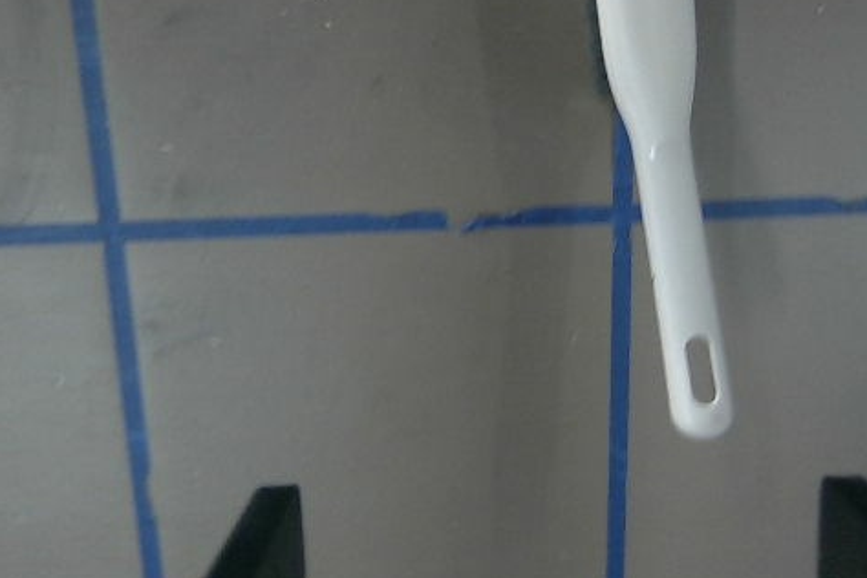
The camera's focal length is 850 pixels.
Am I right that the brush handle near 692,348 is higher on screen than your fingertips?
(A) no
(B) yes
(B) yes
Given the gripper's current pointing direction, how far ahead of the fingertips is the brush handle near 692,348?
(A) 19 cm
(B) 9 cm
(A) 19 cm
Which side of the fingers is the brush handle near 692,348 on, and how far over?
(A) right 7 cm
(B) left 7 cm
(A) right 7 cm
